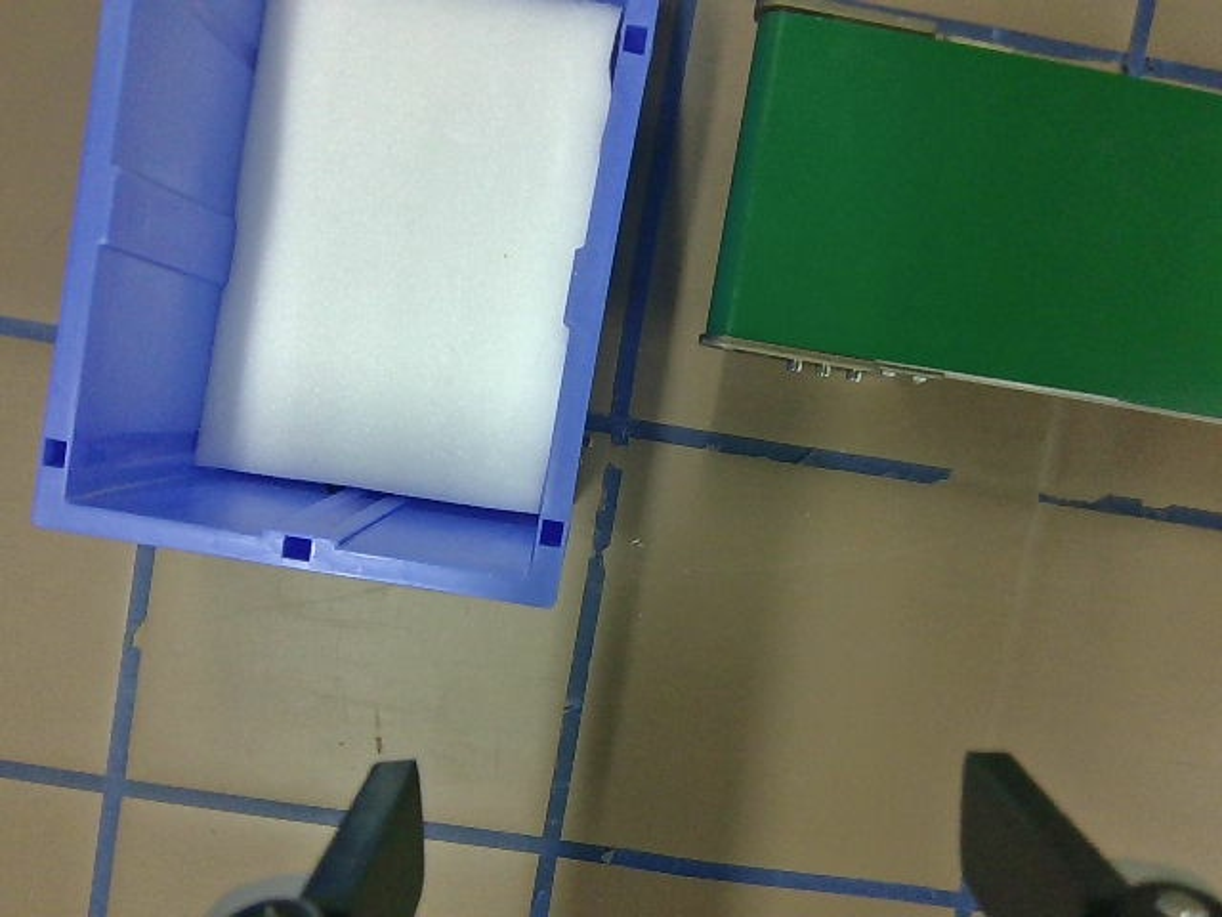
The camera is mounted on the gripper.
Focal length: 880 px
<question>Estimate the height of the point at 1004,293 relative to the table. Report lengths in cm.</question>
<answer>7.2</answer>
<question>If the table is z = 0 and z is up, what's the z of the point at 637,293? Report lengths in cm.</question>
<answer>0.0</answer>
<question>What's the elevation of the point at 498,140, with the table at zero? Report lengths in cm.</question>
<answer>3.1</answer>
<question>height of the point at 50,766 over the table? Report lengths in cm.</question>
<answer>0.0</answer>
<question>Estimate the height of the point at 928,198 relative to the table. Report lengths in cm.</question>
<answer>7.1</answer>
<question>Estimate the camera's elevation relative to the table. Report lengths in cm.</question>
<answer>47.9</answer>
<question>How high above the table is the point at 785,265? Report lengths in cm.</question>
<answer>7.2</answer>
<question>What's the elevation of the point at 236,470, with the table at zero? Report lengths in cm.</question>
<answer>3.3</answer>
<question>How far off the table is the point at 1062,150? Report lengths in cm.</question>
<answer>7.0</answer>
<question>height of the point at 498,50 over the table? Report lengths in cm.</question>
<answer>3.1</answer>
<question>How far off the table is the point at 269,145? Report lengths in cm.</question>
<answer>3.3</answer>
